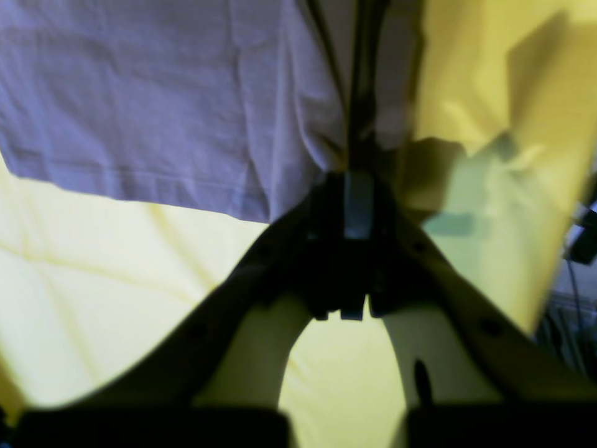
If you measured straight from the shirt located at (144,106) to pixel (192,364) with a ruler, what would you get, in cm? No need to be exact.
19 centimetres

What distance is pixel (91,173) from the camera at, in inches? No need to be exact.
10 inches

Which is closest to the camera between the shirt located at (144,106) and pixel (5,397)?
The shirt located at (144,106)

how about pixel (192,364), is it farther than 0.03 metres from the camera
Yes

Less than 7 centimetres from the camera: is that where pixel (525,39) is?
No

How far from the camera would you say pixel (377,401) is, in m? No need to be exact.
0.22 metres

